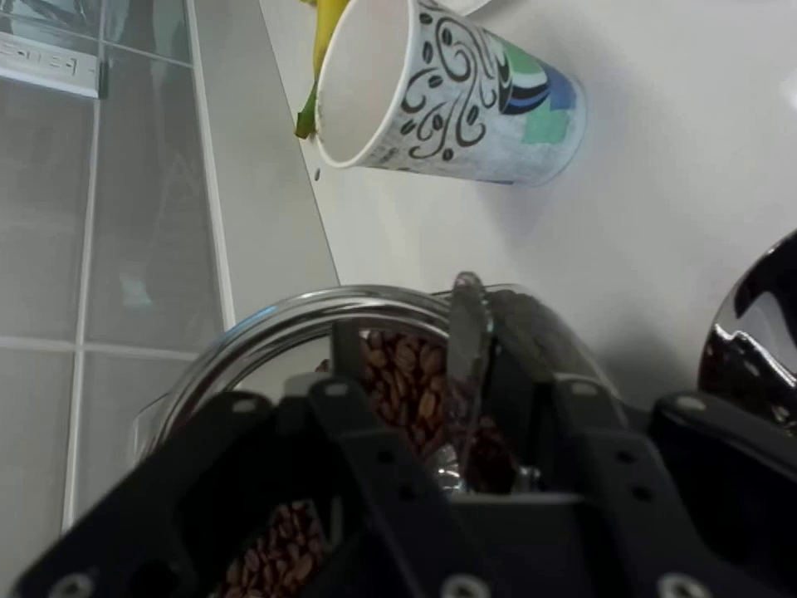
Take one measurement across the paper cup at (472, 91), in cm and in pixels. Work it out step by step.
Actual size ≈ 13.1 cm
Endpoints: (320, 77), (583, 102)
Apparent size = √((583 − 320)² + (102 − 77)²) = 264 px
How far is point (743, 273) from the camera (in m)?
0.227
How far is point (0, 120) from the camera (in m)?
0.508
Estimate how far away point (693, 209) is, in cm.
24.7
